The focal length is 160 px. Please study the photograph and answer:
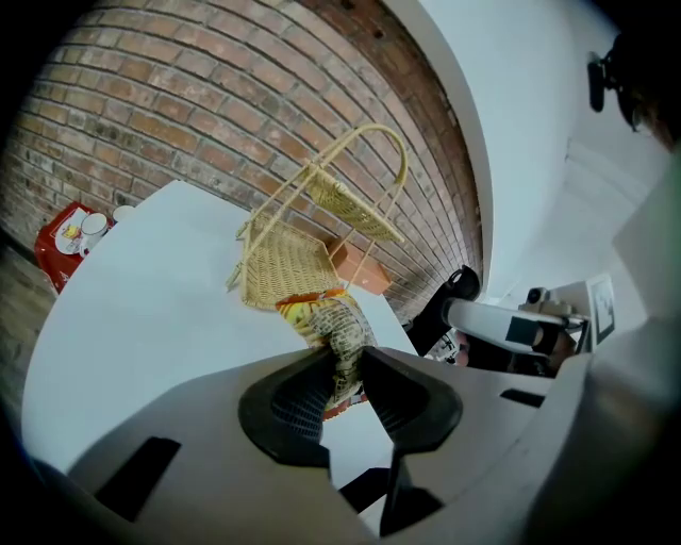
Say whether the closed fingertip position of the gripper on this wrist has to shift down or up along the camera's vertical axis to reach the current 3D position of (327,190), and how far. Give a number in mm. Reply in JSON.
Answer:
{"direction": "up", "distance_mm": 143}

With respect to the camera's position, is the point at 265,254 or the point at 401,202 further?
the point at 401,202

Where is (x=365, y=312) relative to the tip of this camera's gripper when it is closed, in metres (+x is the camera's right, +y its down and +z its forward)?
(0.063, 0.077, 0.371)

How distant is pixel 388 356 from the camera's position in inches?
3.24

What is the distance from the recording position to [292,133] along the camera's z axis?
0.325 m

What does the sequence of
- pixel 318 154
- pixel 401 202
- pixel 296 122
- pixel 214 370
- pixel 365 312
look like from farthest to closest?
pixel 401 202 > pixel 365 312 > pixel 296 122 > pixel 318 154 > pixel 214 370

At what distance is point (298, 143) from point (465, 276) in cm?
105.5

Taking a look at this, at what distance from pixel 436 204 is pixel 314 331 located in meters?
0.796

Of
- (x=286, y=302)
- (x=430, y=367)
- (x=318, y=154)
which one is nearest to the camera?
(x=430, y=367)

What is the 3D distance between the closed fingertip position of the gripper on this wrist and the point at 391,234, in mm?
175

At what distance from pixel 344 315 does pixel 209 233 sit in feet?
1.086

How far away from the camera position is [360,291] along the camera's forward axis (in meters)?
0.561

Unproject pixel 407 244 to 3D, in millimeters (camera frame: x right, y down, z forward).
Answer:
(326, -129, 772)

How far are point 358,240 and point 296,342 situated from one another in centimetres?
48.7

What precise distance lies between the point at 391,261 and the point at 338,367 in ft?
2.566

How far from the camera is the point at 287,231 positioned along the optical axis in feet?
1.301

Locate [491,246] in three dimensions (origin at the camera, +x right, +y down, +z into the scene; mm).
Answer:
(1077, -170, 913)

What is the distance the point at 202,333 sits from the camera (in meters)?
0.156

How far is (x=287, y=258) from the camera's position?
1.194 ft

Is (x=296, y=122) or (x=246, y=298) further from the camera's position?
(x=296, y=122)

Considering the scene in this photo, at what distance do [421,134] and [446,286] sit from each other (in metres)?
0.875

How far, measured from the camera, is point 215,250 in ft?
0.830

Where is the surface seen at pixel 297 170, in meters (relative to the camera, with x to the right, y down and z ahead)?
(-0.125, -0.276, 0.397)

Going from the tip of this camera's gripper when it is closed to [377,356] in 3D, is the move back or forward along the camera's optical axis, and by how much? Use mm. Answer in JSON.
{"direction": "back", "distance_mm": 26}

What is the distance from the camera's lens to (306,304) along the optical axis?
99mm

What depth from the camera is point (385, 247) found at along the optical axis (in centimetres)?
73.5

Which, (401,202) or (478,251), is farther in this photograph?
(478,251)
